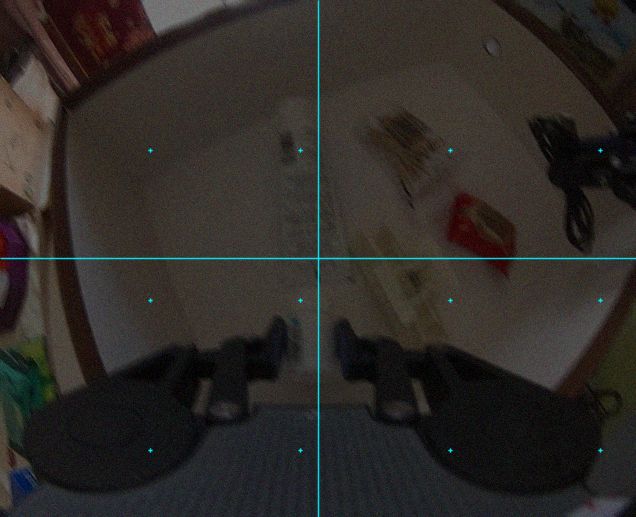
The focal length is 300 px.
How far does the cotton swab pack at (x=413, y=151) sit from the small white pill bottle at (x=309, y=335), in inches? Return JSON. {"answer_in": 5.7}
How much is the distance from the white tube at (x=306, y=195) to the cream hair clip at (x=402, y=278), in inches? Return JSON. {"answer_in": 3.4}
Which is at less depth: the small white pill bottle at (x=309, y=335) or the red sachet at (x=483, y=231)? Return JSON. {"answer": "small white pill bottle"}
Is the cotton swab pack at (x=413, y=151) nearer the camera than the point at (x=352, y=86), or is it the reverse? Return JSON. {"answer": "cotton swab pack at (x=413, y=151)"}
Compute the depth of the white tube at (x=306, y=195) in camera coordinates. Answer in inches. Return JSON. {"answer_in": 7.8}
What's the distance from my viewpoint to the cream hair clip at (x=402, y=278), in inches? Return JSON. {"answer_in": 6.0}
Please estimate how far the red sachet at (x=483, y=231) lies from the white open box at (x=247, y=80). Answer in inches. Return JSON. {"answer_in": 7.6}
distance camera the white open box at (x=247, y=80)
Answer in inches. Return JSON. {"answer_in": 7.1}
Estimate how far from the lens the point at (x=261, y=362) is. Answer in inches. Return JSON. {"answer_in": 4.0}
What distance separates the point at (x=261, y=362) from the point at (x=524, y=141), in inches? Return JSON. {"answer_in": 11.8}
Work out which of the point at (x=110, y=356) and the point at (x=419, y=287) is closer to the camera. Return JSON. {"answer": "point at (x=110, y=356)"}
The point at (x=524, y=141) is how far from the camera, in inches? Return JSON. {"answer_in": 8.8}
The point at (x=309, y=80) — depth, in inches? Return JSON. {"answer_in": 8.3}
